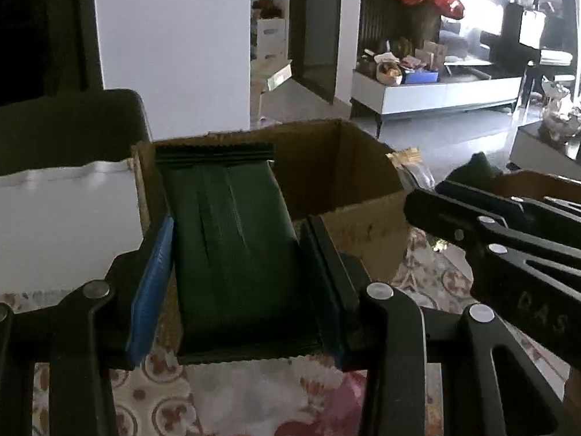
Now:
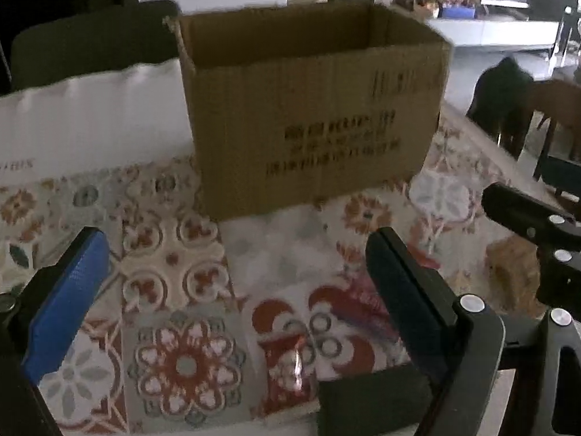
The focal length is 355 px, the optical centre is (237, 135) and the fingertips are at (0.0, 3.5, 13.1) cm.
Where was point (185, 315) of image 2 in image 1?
out of view
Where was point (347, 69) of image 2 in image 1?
[317, 225]
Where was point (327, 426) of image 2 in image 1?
out of view
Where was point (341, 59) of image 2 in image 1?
[312, 220]
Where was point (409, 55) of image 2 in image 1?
[378, 207]
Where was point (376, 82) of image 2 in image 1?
[345, 233]
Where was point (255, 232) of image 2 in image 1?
[220, 368]
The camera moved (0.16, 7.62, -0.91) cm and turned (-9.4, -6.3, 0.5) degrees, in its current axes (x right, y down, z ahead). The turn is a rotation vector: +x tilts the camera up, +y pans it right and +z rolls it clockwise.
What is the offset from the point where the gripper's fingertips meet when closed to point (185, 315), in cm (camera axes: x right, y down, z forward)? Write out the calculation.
In image 1: out of view, so can't triangulate
Estimated depth ≈ 24.3 cm
Right of the camera ≈ -4.0 cm
Down from the camera ≈ 13.7 cm
From the fingertips = (right, down, depth) - fingertips = (-4.0, 13.7, 24.3) - (0.0, 3.5, 13.1) = (-4.0, 10.2, 11.2) cm
If I closed now, would that point be between the fingertips? no
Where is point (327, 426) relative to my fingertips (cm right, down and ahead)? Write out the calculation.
In image 1: out of view, so can't triangulate
Estimated depth ≈ 15.5 cm
Right of the camera ≈ 5.4 cm
Down from the camera ≈ 17.6 cm
From the fingertips = (right, down, depth) - fingertips = (5.4, 17.6, 15.5) - (0.0, 3.5, 13.1) = (5.4, 14.1, 2.4) cm
If I closed now, would that point be between the fingertips? no
